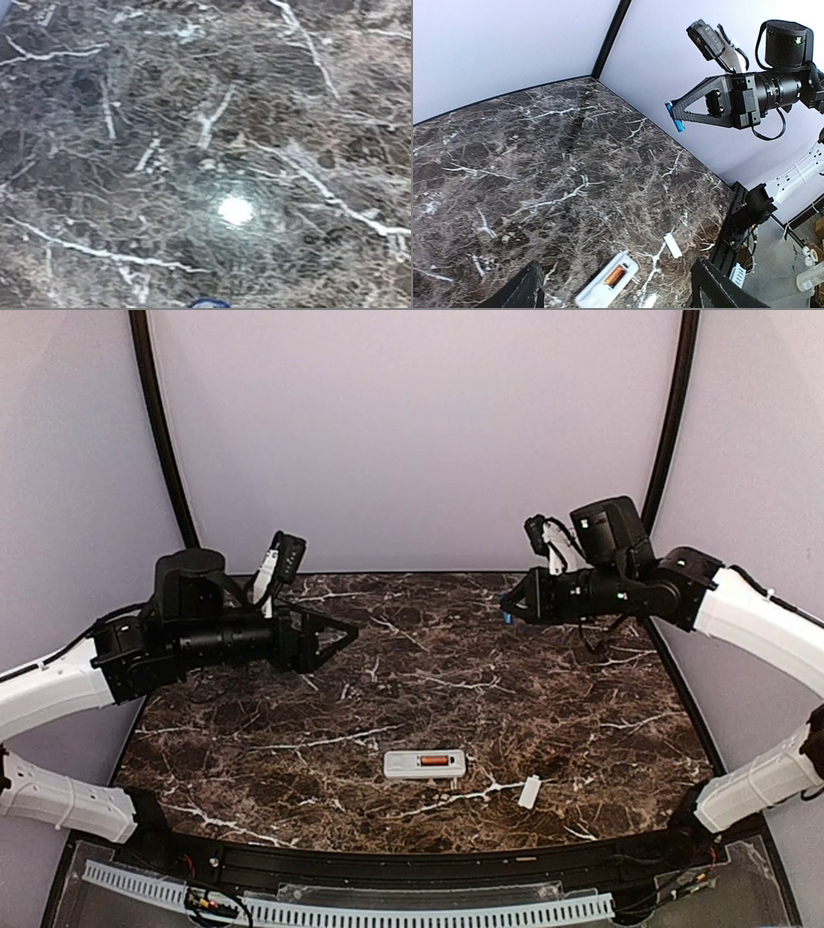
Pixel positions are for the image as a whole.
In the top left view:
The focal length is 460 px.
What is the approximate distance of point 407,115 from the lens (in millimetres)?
358

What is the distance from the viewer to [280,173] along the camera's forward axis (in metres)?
0.39

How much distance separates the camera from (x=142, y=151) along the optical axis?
469mm

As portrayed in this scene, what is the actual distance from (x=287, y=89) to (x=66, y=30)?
34.2 centimetres

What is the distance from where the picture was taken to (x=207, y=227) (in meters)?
0.41

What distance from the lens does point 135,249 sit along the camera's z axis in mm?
432

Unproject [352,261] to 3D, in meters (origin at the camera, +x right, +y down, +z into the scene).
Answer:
(0.113, 0.084, 0.340)

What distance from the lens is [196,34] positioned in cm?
49.1

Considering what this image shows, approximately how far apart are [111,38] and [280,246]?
13.14 inches

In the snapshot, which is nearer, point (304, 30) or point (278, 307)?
point (278, 307)

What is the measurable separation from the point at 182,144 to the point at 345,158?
6.31 inches

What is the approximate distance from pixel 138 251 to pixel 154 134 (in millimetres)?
120

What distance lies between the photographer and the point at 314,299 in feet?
1.13

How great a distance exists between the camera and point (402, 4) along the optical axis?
1.285 feet

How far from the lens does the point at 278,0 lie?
17.96 inches

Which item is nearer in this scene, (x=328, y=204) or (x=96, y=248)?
(x=328, y=204)

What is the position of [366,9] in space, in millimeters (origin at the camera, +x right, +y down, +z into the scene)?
(154, -135, 406)

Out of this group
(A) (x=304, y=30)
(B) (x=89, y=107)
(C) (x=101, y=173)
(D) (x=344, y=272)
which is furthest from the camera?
(B) (x=89, y=107)

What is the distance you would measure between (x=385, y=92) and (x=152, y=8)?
0.30 metres

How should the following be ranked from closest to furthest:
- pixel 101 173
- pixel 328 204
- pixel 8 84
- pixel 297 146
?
pixel 328 204 → pixel 297 146 → pixel 101 173 → pixel 8 84

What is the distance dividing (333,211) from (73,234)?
26.9 centimetres

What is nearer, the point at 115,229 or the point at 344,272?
the point at 344,272

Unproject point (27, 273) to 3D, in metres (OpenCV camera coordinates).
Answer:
(-0.199, 0.136, 0.484)
